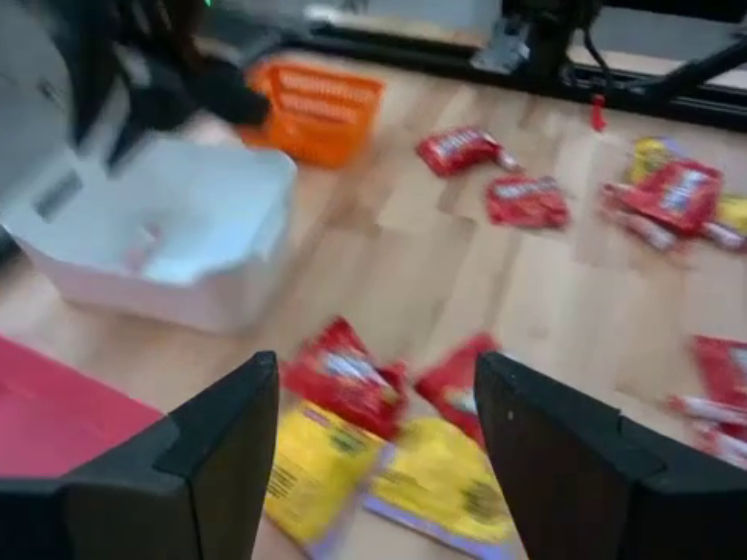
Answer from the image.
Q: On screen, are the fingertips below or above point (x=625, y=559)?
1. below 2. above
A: 2. above
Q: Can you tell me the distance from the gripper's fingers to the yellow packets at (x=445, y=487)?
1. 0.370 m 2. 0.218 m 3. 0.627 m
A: 2. 0.218 m
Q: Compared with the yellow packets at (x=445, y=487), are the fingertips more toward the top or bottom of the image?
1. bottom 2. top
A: 2. top
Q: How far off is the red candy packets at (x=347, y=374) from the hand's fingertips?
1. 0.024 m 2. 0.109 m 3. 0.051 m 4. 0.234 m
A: 4. 0.234 m
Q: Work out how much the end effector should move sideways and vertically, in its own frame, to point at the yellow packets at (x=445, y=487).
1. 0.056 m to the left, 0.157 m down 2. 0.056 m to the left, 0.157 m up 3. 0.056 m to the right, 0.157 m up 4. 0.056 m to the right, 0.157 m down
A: 4. 0.056 m to the right, 0.157 m down
